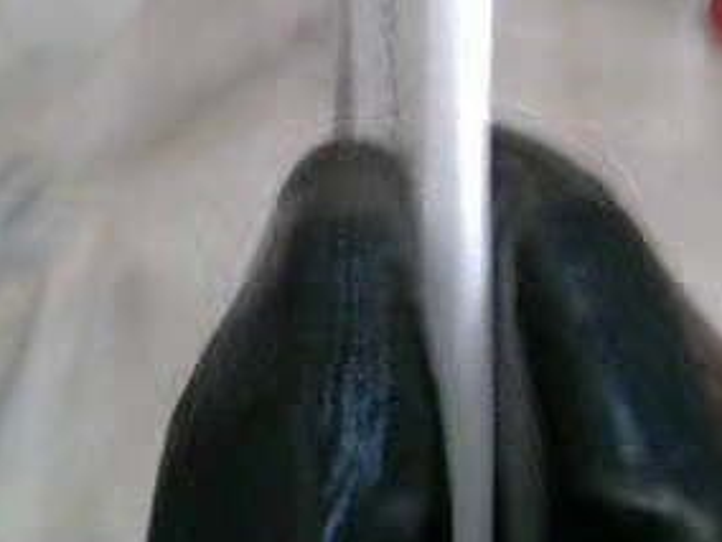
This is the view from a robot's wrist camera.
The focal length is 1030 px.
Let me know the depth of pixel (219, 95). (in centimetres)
84.9 cm, roughly.

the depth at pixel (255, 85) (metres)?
0.845 m or so.

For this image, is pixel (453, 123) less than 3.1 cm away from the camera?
no

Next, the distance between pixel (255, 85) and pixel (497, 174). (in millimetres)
approx 791 mm

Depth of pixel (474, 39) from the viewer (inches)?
Close to 2.9 in.

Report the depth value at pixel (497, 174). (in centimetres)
Estimated at 7.3 cm.

